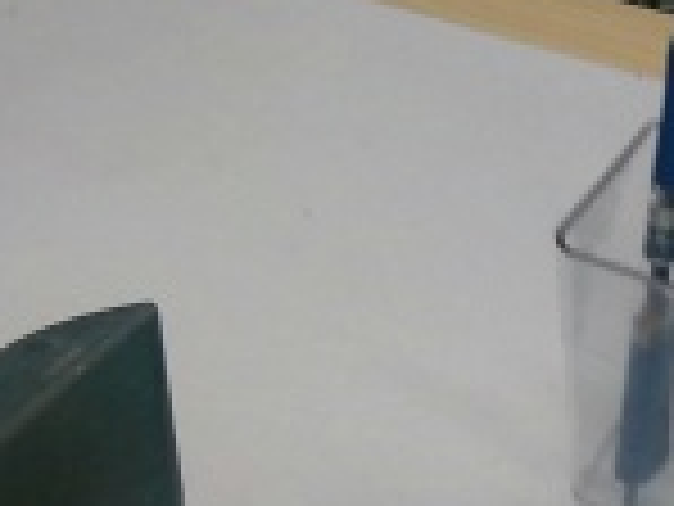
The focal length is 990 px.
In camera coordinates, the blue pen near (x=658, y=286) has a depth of 20.8cm.
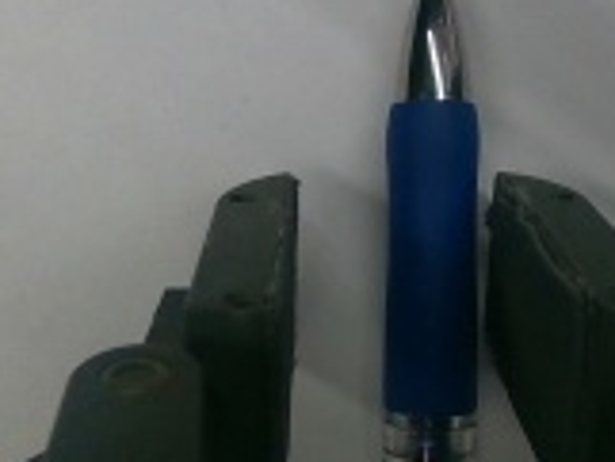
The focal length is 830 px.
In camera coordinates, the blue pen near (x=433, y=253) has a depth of 9.0cm.
